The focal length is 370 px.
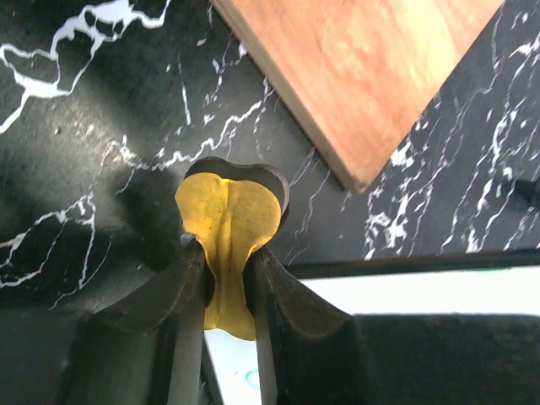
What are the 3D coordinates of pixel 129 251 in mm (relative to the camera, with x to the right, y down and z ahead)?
(-65, 22, 162)

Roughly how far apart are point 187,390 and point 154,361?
47 mm

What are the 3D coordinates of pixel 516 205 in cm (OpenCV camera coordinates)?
(23.1, 0.3, 36.5)

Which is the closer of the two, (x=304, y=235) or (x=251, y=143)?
(x=251, y=143)

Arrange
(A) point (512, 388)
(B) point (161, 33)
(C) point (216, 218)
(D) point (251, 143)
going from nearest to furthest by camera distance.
(A) point (512, 388), (C) point (216, 218), (B) point (161, 33), (D) point (251, 143)

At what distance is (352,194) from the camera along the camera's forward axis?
9.45 inches

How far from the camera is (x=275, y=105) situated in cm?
19.9

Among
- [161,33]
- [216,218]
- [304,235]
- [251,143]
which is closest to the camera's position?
[216,218]

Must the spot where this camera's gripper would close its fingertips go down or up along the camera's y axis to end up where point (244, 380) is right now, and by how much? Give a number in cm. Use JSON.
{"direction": "down", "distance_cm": 7.5}

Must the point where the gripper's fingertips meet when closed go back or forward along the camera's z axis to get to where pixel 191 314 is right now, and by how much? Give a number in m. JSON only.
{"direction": "back", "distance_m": 0.051}

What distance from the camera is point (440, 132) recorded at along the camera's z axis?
28.5cm

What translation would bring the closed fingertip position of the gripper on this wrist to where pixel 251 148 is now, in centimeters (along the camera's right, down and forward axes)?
(0.8, -4.7, 4.6)

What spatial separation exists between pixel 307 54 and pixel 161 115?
8.3 centimetres

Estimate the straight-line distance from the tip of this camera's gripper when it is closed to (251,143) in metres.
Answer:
0.068

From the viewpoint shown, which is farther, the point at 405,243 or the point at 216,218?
the point at 405,243

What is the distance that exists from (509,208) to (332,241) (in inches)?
8.65

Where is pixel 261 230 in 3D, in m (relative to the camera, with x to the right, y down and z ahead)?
(-0.003, 0.009, 0.118)

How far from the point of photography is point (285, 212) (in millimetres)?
129

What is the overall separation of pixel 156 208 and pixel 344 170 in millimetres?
112

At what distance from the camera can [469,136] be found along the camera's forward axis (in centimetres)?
30.8

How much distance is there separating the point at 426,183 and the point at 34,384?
28.9 cm

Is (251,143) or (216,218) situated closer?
(216,218)

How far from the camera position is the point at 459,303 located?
144 mm

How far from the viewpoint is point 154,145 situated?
0.538 feet

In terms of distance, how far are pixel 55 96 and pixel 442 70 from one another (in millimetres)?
238

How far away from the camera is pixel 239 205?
11.7cm

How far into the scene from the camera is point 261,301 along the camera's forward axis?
0.329ft
